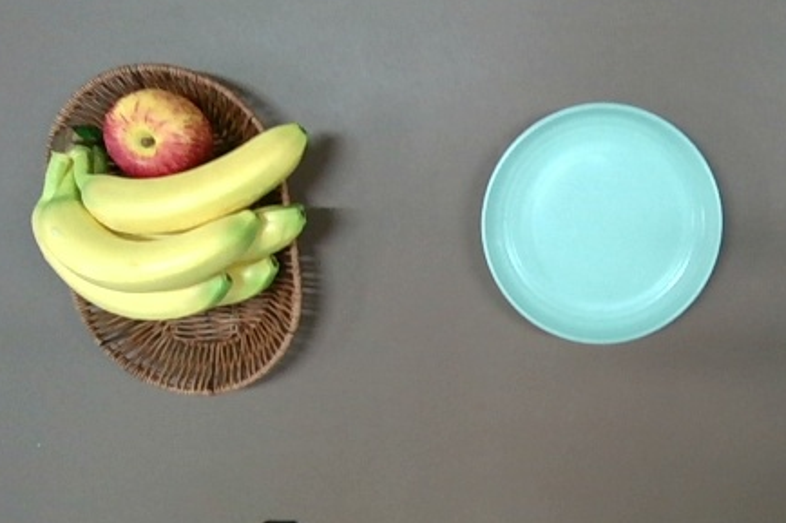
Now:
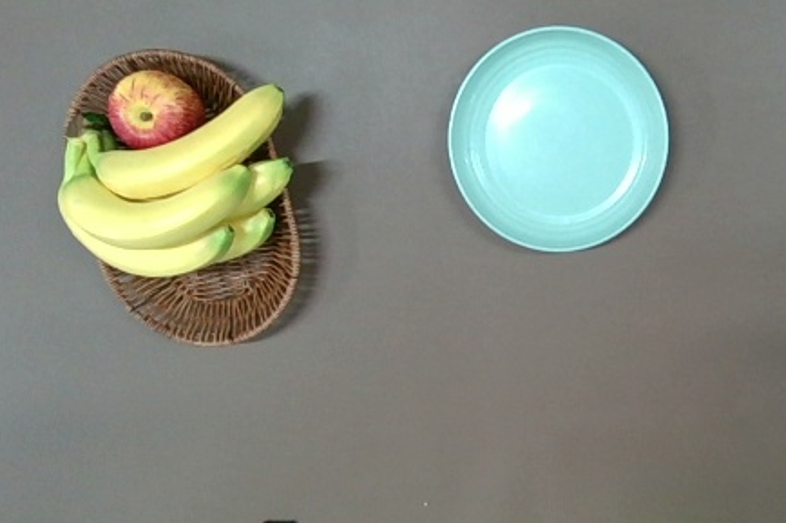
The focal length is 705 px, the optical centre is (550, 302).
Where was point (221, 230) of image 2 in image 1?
[218, 279]
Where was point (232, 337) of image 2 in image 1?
[213, 387]
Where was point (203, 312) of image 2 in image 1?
[182, 353]
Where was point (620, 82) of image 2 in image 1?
[676, 171]
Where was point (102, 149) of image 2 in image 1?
[91, 170]
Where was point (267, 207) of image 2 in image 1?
[271, 255]
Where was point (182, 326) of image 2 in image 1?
[156, 367]
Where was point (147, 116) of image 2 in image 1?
[149, 142]
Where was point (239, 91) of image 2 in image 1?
[257, 124]
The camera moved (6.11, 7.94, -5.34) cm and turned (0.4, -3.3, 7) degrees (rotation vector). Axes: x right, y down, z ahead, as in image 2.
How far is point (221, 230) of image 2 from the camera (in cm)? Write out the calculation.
Same point in image 1: (218, 279)
Lens distortion: small
Corrected for the turn = (218, 279) rotated by (-0.4, 3.3, -7) degrees = (266, 322)
Parallax in y = 322 − 230 = 92 px
Pixels from centre = 322 − 302 = 20 px
Depth = (focal length × move down − pixels from centre × move ahead) ÷ parallax = (705 × 7.94 − 20 × (-5.34)) ÷ 92 = (5597.7 − (-106.8)) ÷ 92 = 5704.5 ÷ 92 = 62.0 cm
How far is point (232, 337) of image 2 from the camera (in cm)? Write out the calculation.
Same point in image 1: (213, 387)
Lens distortion: small
Corrected for the turn = (213, 387) rotated by (-0.4, 3.3, -7) degrees = (274, 427)
Parallax in y = 427 − 337 = 90 px
Pixels from centre = 427 − 302 = 125 px
Depth = (focal length × move down − pixels from centre × move ahead) ÷ parallax = (705 × 7.94 − 125 × (-5.34)) ÷ 90 = (5597.7 − (-667.5)) ÷ 90 = 6265.2 ÷ 90 = 69.6 cm
